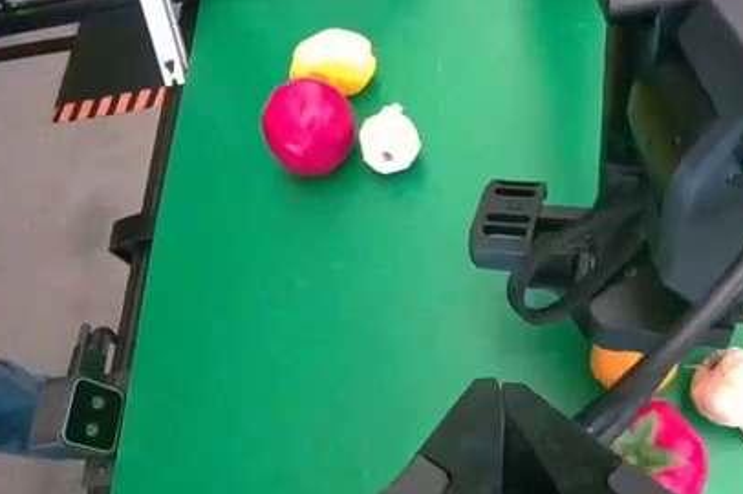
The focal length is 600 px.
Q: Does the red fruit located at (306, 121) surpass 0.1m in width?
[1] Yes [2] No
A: 2
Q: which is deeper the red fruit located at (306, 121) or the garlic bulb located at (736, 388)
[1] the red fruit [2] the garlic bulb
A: 1
